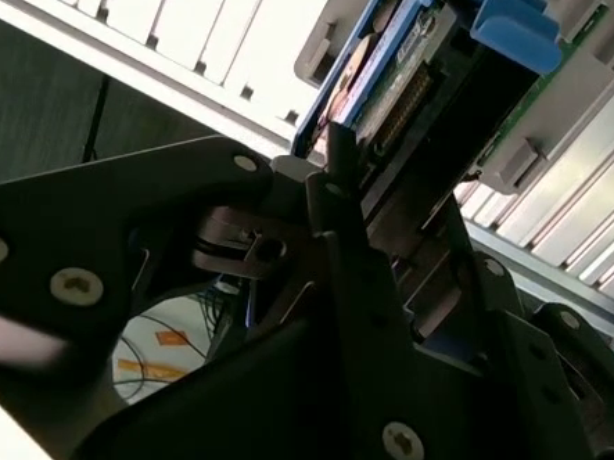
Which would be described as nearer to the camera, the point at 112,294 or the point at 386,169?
the point at 112,294

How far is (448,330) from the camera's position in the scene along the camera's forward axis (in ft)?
0.39

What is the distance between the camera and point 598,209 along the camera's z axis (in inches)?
17.72

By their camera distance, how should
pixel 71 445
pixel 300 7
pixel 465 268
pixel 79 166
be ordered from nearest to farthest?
pixel 71 445, pixel 79 166, pixel 465 268, pixel 300 7

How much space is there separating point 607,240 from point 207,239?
17.88 inches

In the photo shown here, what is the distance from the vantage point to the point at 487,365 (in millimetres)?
96

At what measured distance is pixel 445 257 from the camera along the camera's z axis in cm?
13.2

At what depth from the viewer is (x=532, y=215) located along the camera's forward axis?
0.46 meters

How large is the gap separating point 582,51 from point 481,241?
176 mm

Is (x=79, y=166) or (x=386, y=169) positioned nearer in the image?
(x=79, y=166)

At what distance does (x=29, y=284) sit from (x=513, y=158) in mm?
404

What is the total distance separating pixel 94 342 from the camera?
0.224ft

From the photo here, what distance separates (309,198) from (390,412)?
53mm

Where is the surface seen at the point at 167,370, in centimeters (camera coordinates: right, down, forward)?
(-40.3, 40.6, 161.1)

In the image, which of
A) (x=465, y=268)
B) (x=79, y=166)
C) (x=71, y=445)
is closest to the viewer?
(x=71, y=445)

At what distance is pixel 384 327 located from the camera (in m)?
0.08

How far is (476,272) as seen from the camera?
0.12 meters

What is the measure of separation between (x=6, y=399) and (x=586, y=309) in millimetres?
533

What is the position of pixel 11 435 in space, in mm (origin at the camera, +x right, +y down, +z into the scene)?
(-35, 25, 67)

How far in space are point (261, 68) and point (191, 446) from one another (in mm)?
388

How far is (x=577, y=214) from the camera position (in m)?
0.45

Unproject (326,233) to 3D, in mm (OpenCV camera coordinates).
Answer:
(4, 1, 101)

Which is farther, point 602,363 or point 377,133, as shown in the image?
point 377,133
